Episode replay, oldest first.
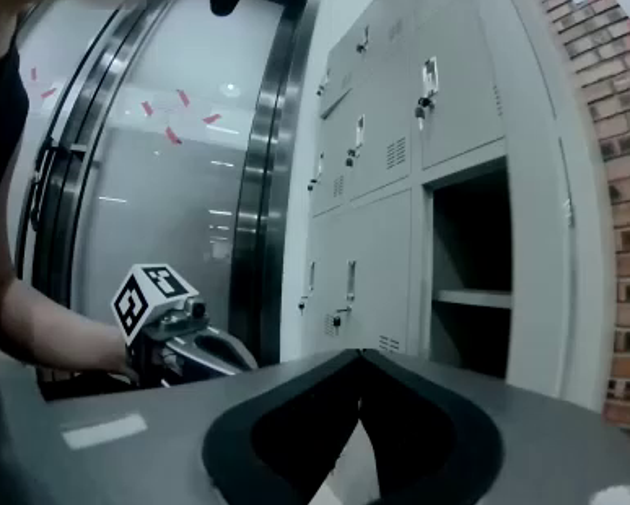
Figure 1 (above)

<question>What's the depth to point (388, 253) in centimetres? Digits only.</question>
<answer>53</answer>
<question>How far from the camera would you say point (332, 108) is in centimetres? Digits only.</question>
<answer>94</answer>
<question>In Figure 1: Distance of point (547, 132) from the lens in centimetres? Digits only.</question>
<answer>22</answer>
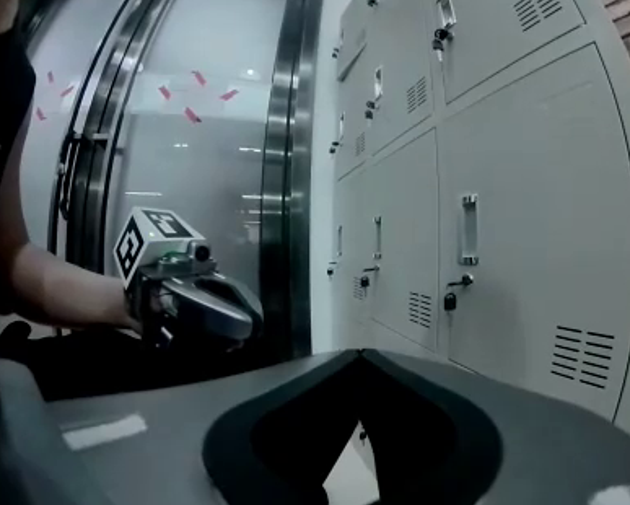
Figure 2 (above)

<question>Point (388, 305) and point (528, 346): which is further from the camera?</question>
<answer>point (388, 305)</answer>
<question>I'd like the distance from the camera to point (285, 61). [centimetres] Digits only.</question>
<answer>113</answer>
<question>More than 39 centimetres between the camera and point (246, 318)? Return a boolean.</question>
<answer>false</answer>
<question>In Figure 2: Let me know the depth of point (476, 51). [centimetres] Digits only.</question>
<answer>28</answer>
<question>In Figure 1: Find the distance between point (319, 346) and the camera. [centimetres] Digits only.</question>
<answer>80</answer>
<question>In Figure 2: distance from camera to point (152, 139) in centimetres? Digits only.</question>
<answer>100</answer>
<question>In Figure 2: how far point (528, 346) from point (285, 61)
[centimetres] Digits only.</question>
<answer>152</answer>
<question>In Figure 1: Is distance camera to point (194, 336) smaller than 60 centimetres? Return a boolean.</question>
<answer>true</answer>
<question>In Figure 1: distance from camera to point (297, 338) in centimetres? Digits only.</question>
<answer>96</answer>
